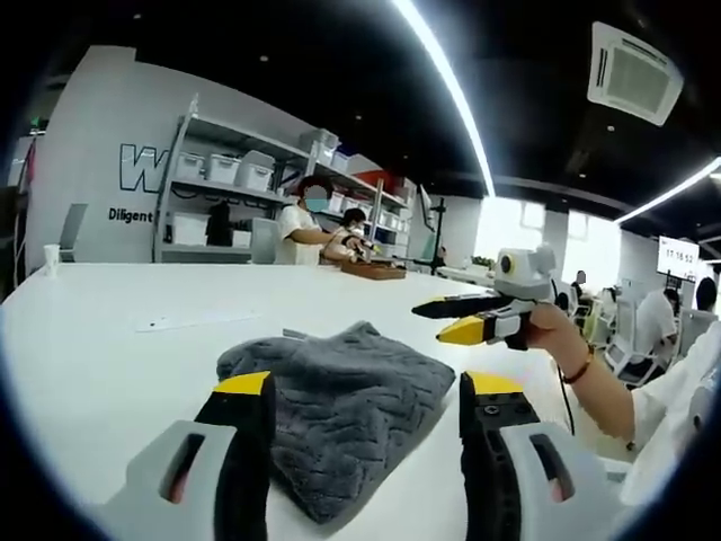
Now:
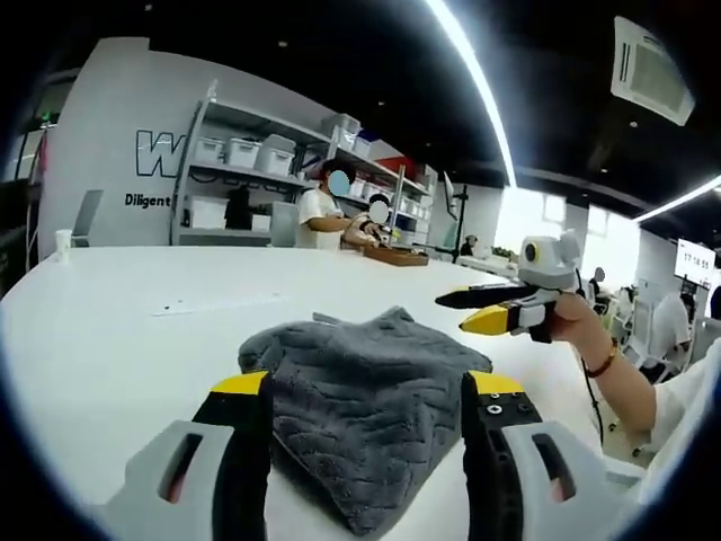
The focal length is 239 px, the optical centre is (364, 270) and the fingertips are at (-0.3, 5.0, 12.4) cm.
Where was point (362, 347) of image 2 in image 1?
[323, 359]
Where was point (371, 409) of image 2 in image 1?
[330, 413]
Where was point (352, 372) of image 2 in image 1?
[314, 381]
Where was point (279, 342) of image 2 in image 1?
[251, 354]
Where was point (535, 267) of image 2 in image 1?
[511, 278]
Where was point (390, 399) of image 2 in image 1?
[347, 404]
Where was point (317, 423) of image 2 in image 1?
[282, 423]
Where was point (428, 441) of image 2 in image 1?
[382, 442]
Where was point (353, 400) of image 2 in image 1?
[314, 405]
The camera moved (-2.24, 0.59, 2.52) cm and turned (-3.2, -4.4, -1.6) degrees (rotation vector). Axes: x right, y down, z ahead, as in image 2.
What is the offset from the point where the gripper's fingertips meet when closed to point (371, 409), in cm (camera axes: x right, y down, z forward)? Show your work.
In image 1: (330, 413)
Lens distortion: too large to triangulate
Depth by eye ≈ 14.9 cm
Right of the camera ≈ 0.5 cm
Down from the camera ≈ 9.9 cm
Offset = (right, down, depth) - fingertips = (0.5, 9.9, 14.9) - (-0.3, 5.0, 12.4) = (0.8, 4.9, 2.5) cm
Is that point where the fingertips would close? no
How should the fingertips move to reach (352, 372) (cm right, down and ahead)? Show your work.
In image 1: (314, 381)
Lens distortion: too large to triangulate
Depth by eye ≈ 17.8 cm
Right of the camera ≈ -1.0 cm
Down from the camera ≈ 8.1 cm
Offset = (right, down, depth) - fingertips = (-1.0, 8.1, 17.8) - (-0.3, 5.0, 12.4) = (-0.7, 3.1, 5.4) cm
Is that point where the fingertips would close? no
